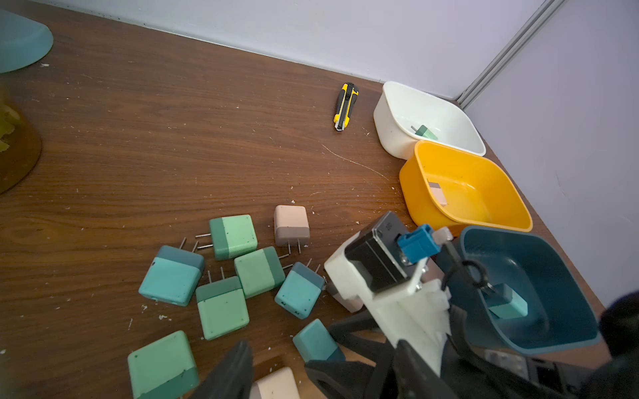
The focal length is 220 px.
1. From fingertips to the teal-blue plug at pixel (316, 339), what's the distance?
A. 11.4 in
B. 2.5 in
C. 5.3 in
C.
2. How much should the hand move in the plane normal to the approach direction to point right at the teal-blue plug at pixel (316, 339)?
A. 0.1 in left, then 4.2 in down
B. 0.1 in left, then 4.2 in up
A.
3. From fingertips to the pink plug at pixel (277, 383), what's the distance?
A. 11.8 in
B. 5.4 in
B.
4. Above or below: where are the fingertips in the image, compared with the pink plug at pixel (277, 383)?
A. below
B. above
B.
